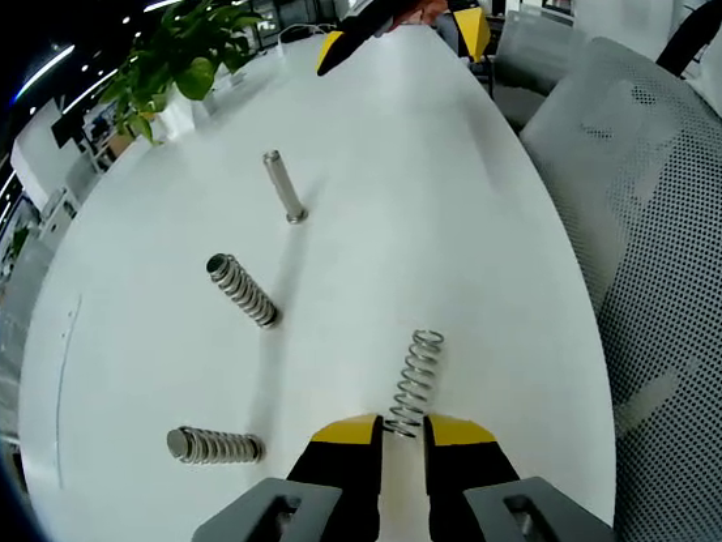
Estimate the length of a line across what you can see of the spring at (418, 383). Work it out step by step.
Real size ≈ 1.6 cm
Edges: (402, 378), (432, 388)
Size in pixels = √((432 − 402)² + (388 − 378)²) = 32 px
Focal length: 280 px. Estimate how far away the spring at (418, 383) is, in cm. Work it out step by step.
Depth = focal length × real size / size in pixels = 280 × 1.6 / 32 = 14.0 cm
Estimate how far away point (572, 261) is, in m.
0.16
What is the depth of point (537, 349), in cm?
13.5
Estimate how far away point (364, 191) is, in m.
0.20
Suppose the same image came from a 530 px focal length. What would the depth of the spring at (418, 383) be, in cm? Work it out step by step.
Depth = focal length × real size / size in pixels = 530 × 1.6 / 32 = 26.5 cm
